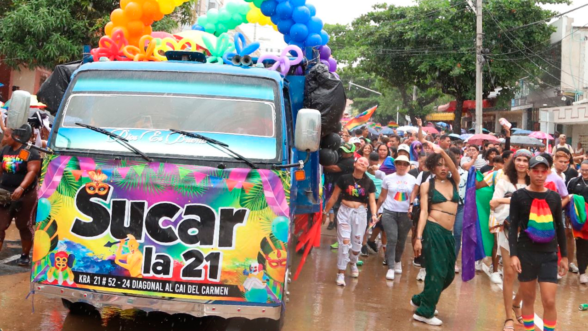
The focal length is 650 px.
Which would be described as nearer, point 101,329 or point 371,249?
point 101,329

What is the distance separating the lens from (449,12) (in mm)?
30562

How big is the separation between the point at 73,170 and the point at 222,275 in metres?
1.48

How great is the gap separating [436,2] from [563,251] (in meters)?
26.8

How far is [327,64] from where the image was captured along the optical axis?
828cm

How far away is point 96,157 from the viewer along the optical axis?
17.5 feet

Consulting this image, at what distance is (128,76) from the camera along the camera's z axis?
585 centimetres

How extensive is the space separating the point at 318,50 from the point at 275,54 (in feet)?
2.10

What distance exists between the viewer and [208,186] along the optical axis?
519 centimetres

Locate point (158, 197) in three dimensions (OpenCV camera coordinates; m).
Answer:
(-1.08, 0.25, 5.17)

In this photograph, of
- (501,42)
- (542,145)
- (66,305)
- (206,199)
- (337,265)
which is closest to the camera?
(206,199)

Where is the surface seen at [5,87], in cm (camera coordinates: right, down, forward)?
(-898, -242, 2023)

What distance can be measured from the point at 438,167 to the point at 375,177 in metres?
4.04

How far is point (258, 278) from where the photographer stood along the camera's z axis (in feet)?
16.8

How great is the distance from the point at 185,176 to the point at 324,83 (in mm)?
2364

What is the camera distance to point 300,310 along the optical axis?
284 inches

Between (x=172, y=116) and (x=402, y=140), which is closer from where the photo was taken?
(x=172, y=116)

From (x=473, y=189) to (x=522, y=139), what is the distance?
11644 mm

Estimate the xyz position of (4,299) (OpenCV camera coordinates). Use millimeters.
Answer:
(-2980, 1375, 6707)

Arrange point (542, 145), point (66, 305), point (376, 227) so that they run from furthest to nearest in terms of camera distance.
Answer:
1. point (542, 145)
2. point (376, 227)
3. point (66, 305)

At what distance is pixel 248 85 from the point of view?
232 inches

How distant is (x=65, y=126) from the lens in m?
5.62

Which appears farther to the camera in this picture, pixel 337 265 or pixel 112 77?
pixel 337 265
